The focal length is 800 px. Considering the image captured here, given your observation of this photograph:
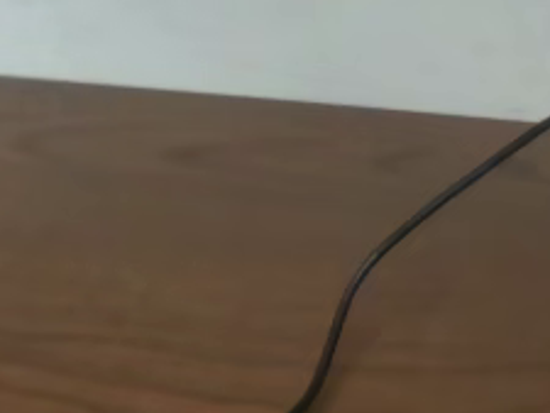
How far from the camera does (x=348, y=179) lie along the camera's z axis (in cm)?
52.0

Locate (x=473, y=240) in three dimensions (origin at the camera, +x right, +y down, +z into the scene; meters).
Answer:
(0.117, 0.020, 0.455)

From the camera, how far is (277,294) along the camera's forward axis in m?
0.408

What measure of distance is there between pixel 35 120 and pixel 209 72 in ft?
0.437

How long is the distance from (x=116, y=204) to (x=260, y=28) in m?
0.199

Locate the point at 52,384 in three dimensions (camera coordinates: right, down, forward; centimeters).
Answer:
(-9.3, 7.7, 35.1)

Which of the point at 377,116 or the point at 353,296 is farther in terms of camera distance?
the point at 377,116

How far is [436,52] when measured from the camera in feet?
1.954

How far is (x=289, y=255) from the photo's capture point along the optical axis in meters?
0.440

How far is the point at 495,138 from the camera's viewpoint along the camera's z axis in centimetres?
58.0

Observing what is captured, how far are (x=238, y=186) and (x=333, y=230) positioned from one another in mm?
76

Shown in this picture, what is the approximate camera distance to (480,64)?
595 mm

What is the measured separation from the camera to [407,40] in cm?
59.5

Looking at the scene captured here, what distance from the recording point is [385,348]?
371 millimetres

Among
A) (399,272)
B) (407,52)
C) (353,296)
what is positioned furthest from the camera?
(407,52)

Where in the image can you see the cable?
[331, 340]

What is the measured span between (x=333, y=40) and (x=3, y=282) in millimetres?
307

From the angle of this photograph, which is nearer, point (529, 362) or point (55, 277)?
point (529, 362)
